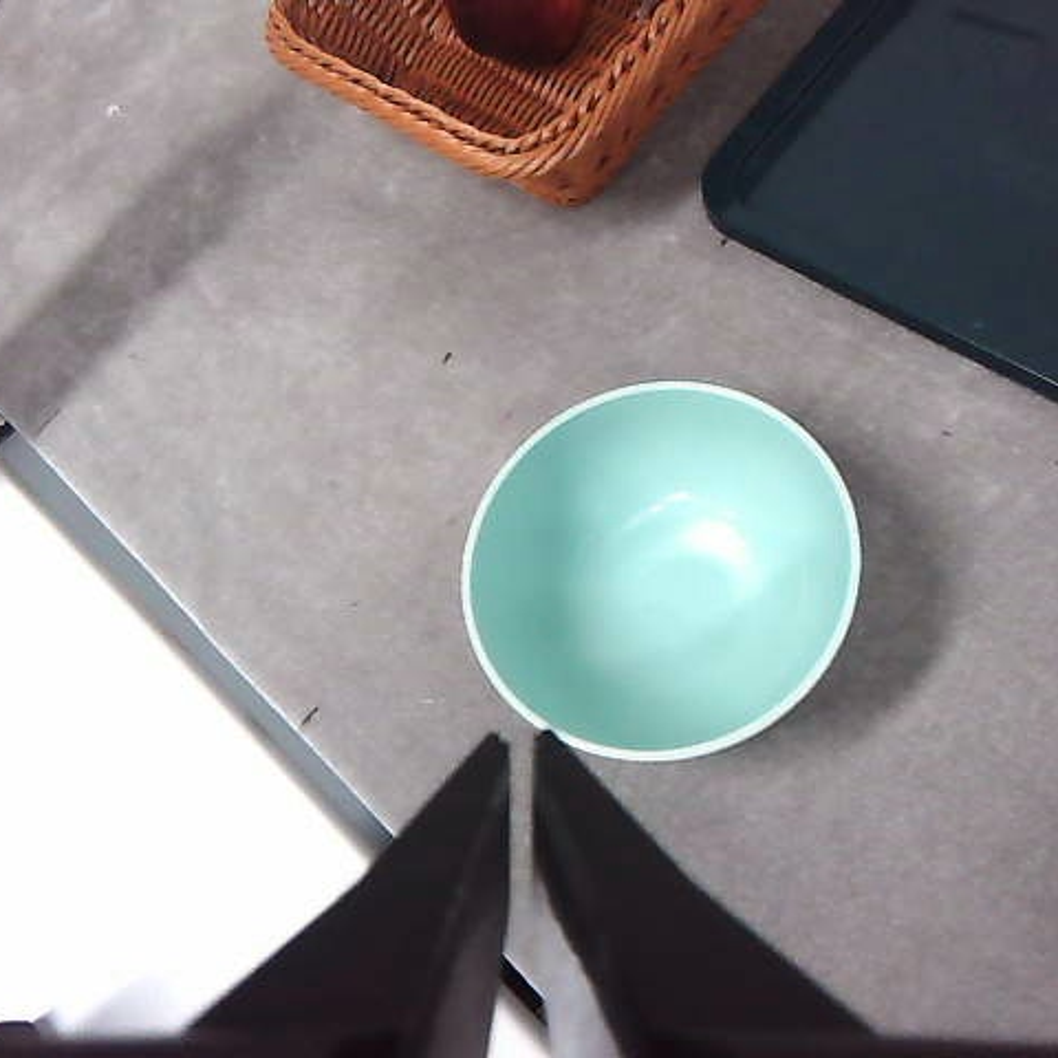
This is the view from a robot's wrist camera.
width of the teal bowl in inches? Tell me briefly. Probably around 4.9 in.
Range to the teal bowl in inches? Answer in a sentence. That's 13.9 in.
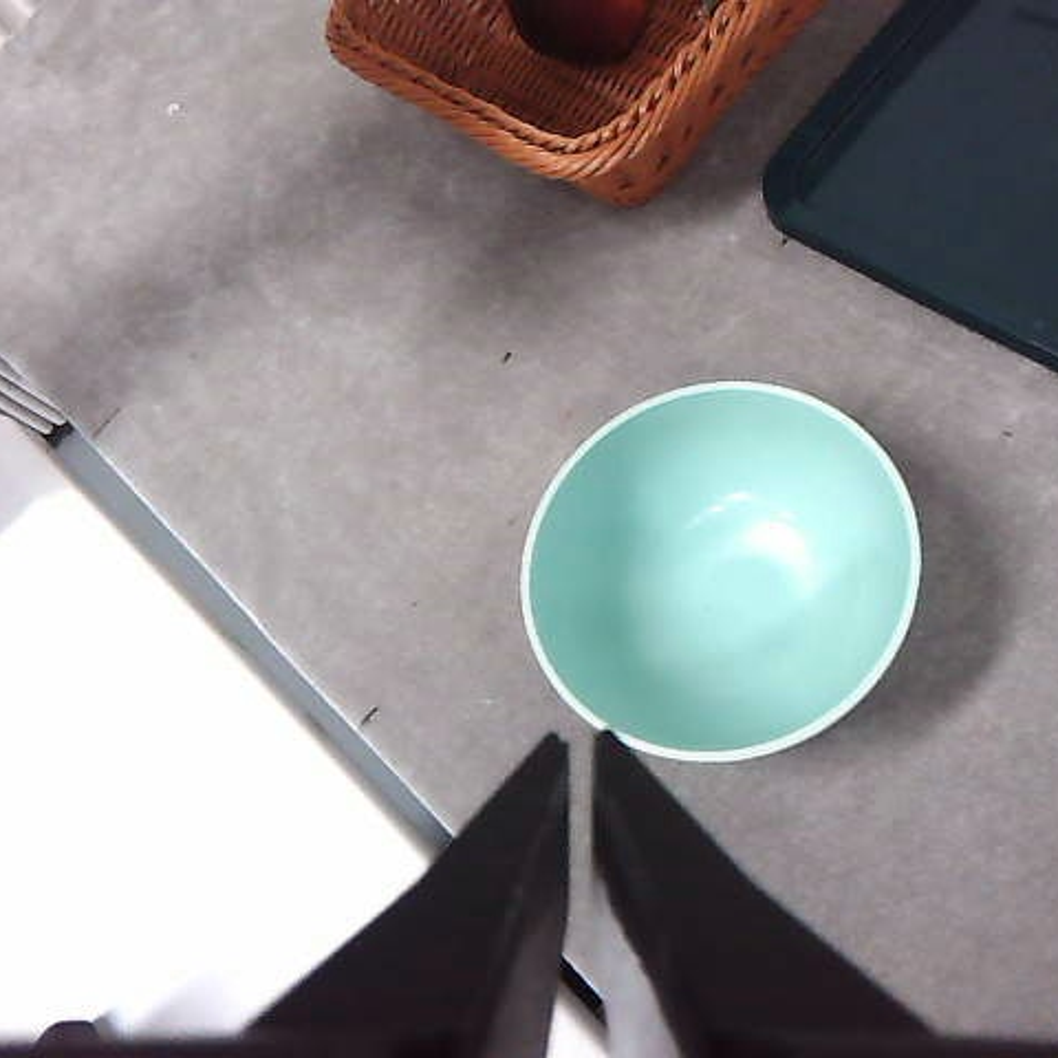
Range to the teal bowl in inches? Answer in a sentence. That's 13.9 in.
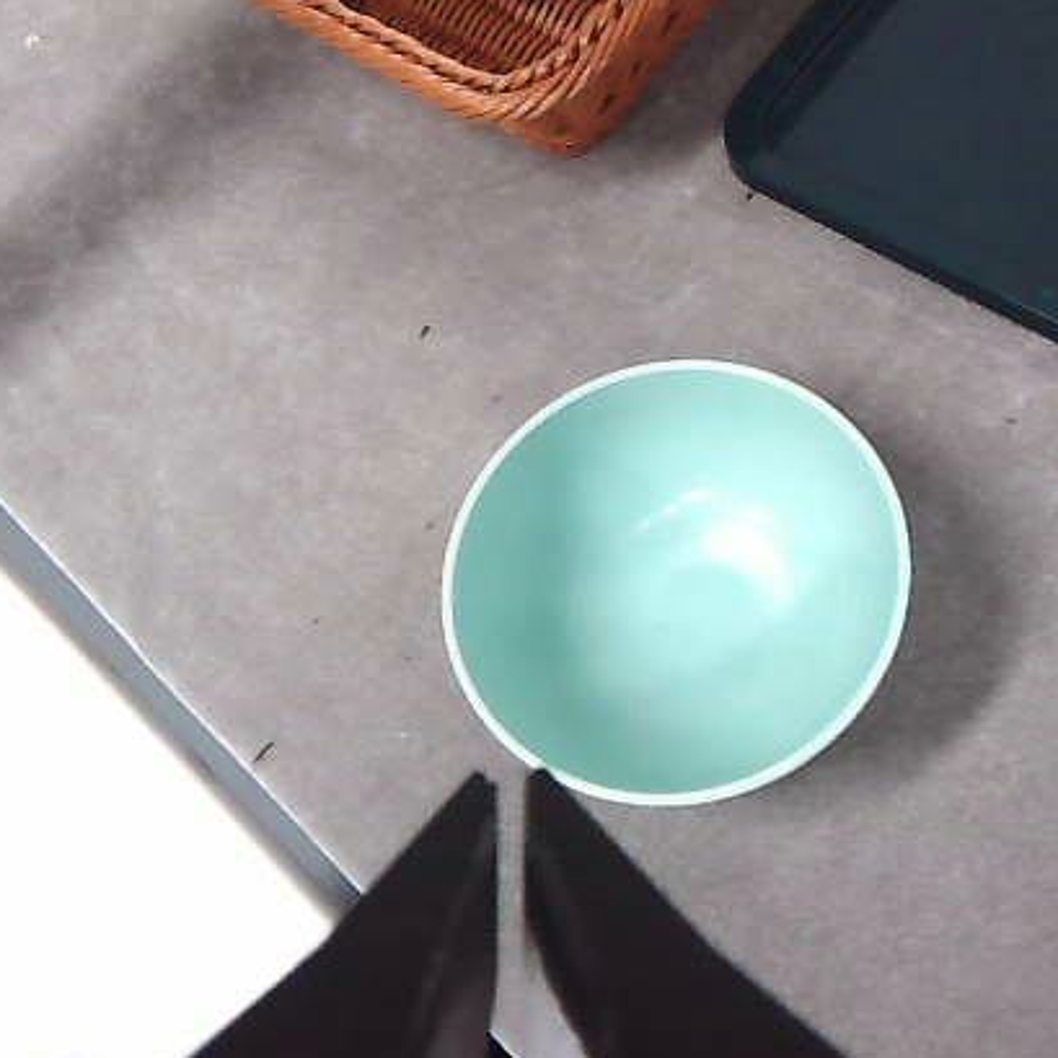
Range to the teal bowl in inches? Answer in a sentence. That's 13.9 in.
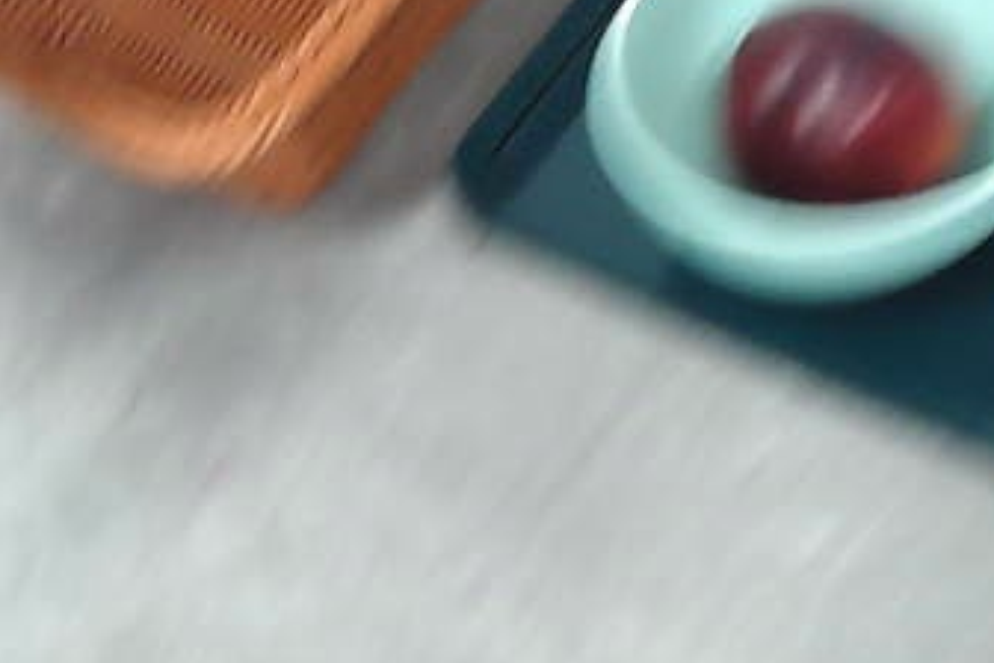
Range to the plum at (x=844, y=116) in inches? Answer in a sentence. That's 12.8 in.
